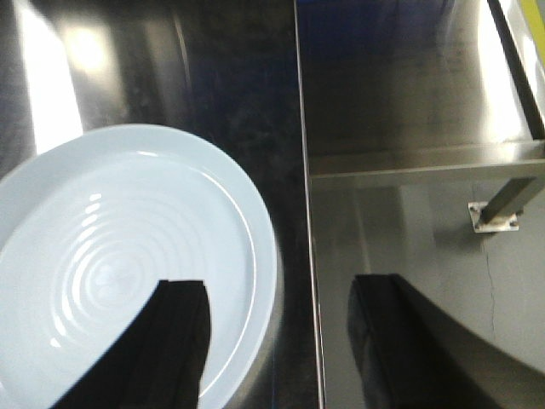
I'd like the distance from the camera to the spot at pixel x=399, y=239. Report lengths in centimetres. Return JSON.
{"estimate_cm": 110.0}
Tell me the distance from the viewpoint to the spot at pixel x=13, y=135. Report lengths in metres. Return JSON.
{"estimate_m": 0.306}
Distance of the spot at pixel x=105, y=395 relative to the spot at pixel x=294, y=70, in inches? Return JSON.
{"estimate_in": 10.3}
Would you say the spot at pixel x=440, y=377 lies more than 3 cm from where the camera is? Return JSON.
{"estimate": true}
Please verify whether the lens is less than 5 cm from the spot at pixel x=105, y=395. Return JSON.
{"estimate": false}
